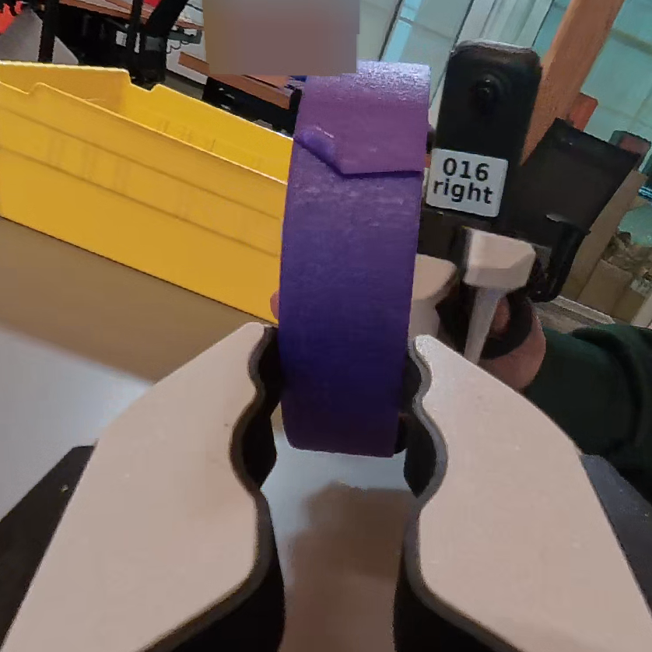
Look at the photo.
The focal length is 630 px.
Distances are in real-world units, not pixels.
straight-line distance point (x=566, y=471) to point (x=366, y=350) ... 48 mm
sensor-to-point (x=135, y=159) distance ... 435 mm
range offset point (x=27, y=223) behind point (x=145, y=598) ... 402 mm
camera range to point (x=566, y=471) ... 86 mm
point (x=42, y=370) observed depth ... 320 mm
farther item, point (x=159, y=427) vs point (x=366, y=350) ... point (x=366, y=350)
